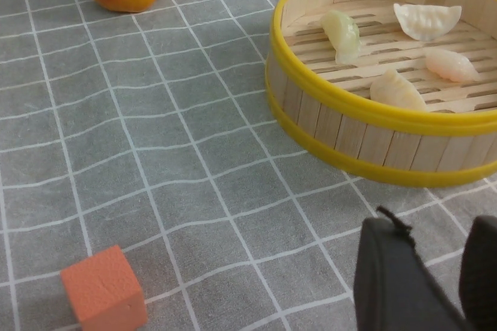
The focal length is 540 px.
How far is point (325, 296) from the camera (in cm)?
33.0
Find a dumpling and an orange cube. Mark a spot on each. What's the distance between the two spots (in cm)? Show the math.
Dumpling: at (426, 20), depth ≈ 47.6 cm
Orange cube: at (104, 289), depth ≈ 29.2 cm
Difference across the image ≈ 30.1 cm
Depth difference = 47.6 - 29.2 = 18.4 cm
Straight-line distance = √(difference across the image² + depth difference²) = √(30.1² + 18.4²) = 35.3 cm
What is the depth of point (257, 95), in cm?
46.8
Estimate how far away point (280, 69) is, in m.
0.416
